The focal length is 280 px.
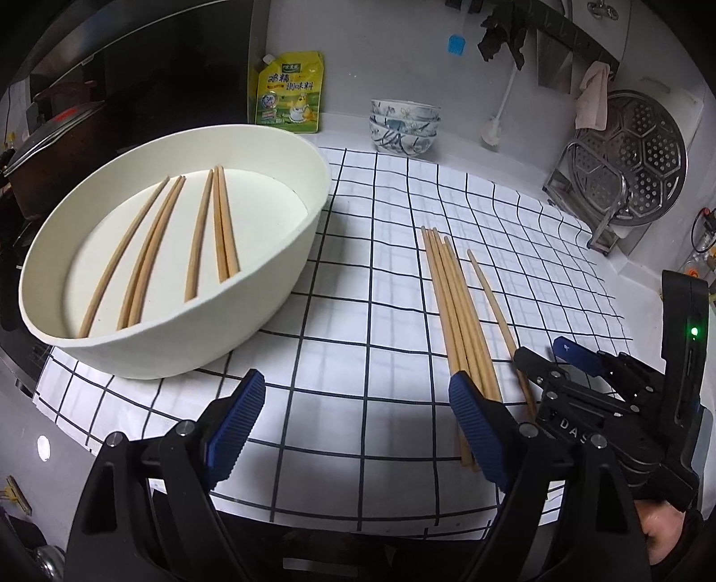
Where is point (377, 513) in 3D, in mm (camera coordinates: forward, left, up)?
(121, -11, -121)

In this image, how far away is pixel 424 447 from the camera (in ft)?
0.506

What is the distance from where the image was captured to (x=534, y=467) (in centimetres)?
5.2

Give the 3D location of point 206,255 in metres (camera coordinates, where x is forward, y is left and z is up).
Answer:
(0.194, 0.121, 0.036)

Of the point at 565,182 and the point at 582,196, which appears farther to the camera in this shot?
the point at 565,182

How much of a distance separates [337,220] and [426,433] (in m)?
0.221

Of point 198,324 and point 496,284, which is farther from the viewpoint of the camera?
point 496,284

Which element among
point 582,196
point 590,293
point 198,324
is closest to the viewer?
point 198,324

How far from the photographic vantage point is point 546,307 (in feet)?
0.845

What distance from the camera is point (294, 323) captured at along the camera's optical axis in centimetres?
19.8

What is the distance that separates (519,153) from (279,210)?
56.1cm

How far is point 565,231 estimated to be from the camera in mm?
372

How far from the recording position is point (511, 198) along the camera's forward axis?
371mm

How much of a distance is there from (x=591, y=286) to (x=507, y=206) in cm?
18.8

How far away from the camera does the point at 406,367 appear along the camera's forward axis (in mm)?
189

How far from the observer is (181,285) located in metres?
0.173

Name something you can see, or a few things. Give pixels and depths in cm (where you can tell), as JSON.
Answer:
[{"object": "checked cloth", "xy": [381, 269], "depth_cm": 24.7}, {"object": "yellow seasoning pouch", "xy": [291, 94], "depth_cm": 40.7}, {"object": "big cream bowl", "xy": [179, 349], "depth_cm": 11.7}, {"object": "single chopstick", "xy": [492, 300], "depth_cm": 24.7}, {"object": "rack", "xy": [627, 166]}]

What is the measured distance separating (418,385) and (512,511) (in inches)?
5.57
